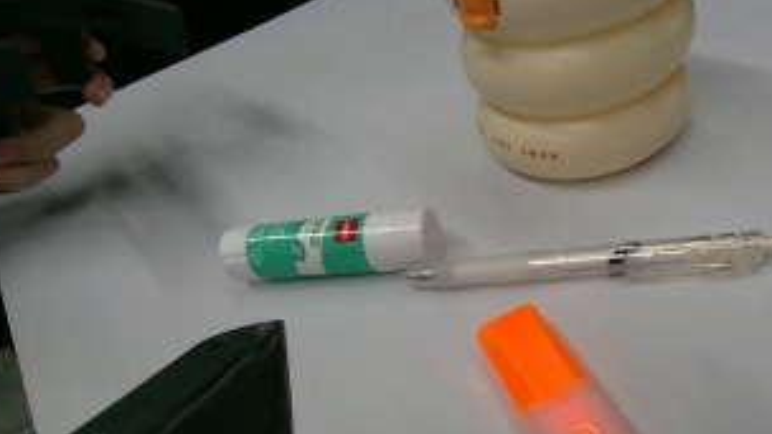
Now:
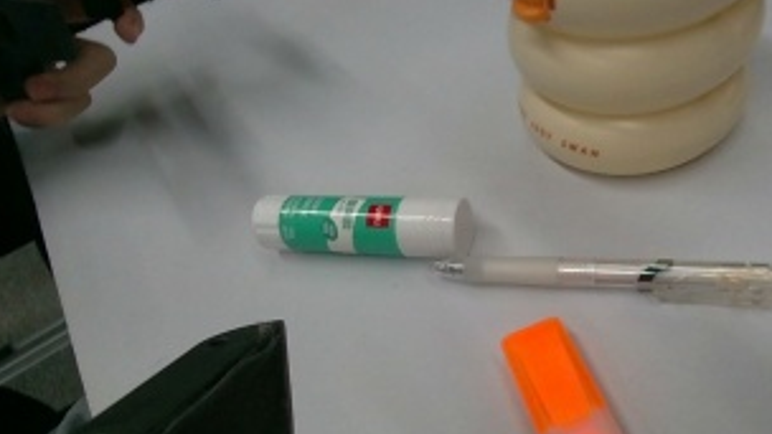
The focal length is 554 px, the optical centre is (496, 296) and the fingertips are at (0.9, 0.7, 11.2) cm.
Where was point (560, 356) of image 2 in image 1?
[537, 336]
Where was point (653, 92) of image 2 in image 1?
[602, 89]
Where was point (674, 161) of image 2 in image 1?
[630, 159]
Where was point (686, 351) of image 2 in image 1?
[665, 324]
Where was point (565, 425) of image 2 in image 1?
[548, 400]
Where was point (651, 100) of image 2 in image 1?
[601, 97]
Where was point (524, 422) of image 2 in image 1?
[507, 408]
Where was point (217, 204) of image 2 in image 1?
[185, 251]
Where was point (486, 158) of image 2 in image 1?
[451, 181]
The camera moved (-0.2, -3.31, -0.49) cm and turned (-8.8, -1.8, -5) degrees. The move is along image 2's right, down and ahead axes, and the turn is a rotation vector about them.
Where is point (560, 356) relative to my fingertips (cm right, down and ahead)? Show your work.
Same point in image 1: (537, 336)
Lens distortion: small
With the camera's turn undone = (537, 336) rotated by (8.8, 1.8, 5) degrees = (555, 255)
Disparity in y = 255 - 356 = -101 px
Pixels from centre = 255 - 296 = -41 px
Depth = (focal length * move down - pixels from centre * move ahead) / disparity = (554 * (-3.31) - (-41) * (-0.49)) / (-101) = (-1833.74 - 20.09) / (-101) = -1853.83 / (-101) = 18.4 cm
Right of the camera = (x - centre x) * depth / focal length = (560 - 496) * 18.4 / 554 = 2.1 cm
Down from the camera = (y - centre y) * depth / focal length = (356 - 296) * 18.4 / 554 = 2.0 cm
Offset = (right, down, depth) - fingertips = (2.1, 2.0, 18.4) - (0.9, 0.7, 11.2) = (1.2, 1.3, 7.2) cm
Between the fingers? no
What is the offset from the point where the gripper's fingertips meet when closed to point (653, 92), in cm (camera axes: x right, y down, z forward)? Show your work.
Same point in image 1: (602, 89)
Lens distortion: small
With the camera's turn undone = (602, 89) rotated by (8.8, 1.8, 5) degrees = (652, -5)
Disparity in y = -5 - 92 = -97 px
Pixels from centre = -5 - 296 = -301 px
Depth = (focal length * move down - pixels from centre * move ahead) / disparity = (554 * (-3.31) - (-301) * (-0.49)) / (-97) = (-1833.74 - 147.49) / (-97) = -1981.23 / (-97) = 20.4 cm
Right of the camera = (x - centre x) * depth / focal length = (653 - 496) * 20.4 / 554 = 5.8 cm
Down from the camera = (y - centre y) * depth / focal length = (92 - 296) * 20.4 / 554 = -7.5 cm
Offset = (right, down, depth) - fingertips = (5.8, -7.5, 20.4) - (0.9, 0.7, 11.2) = (4.9, -8.2, 9.2) cm
Between the fingers? no
